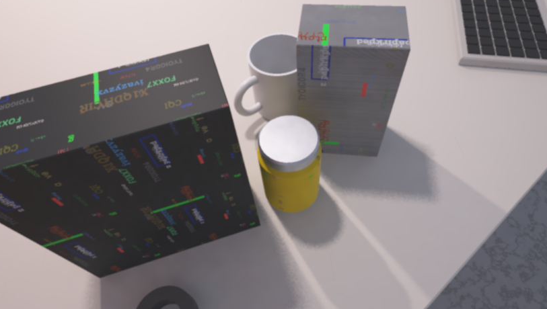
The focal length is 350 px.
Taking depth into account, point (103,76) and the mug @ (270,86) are 20.5 cm apart.
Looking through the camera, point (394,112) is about 46.5 cm away.
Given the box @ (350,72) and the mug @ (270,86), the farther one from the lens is the mug.
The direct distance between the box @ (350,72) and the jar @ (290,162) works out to 10.0 cm.
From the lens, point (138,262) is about 37.0 cm away.
